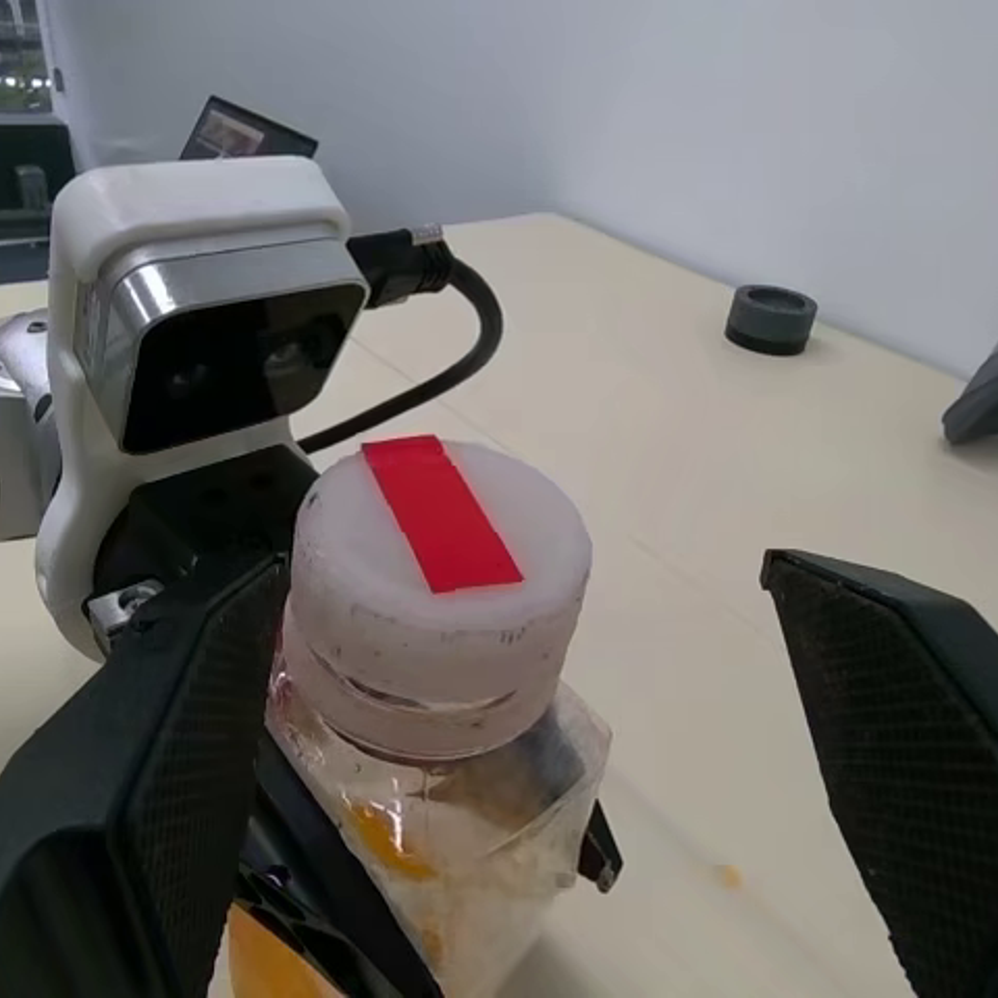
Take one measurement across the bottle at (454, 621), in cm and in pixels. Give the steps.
Physical size ≈ 6.9 cm
Endpoints: (405, 928), (483, 448)
Size in pixels = sqrt((483 - 405)^2 + (928 - 448)^2) = 486 px
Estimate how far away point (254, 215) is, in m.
0.126
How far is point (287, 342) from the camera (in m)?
0.131
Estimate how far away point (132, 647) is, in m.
0.073
